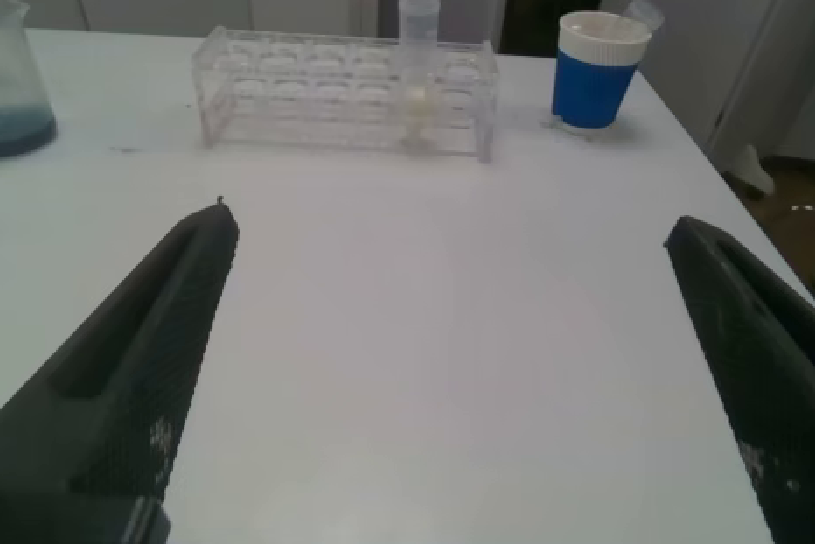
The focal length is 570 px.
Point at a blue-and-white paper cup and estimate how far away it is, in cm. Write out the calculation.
Location: (606, 39)
Edge pixels: (596, 128), (607, 13)
Span in pixels = √((607 − 596)² + (128 − 13)²) = 116 px
Physical span ≈ 10.2 cm
Depth = focal length × physical span / span in pixels = 570 × 10.2 / 116 = 50.1 cm
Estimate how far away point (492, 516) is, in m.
0.25
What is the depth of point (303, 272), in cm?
36.2
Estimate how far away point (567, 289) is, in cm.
36.1
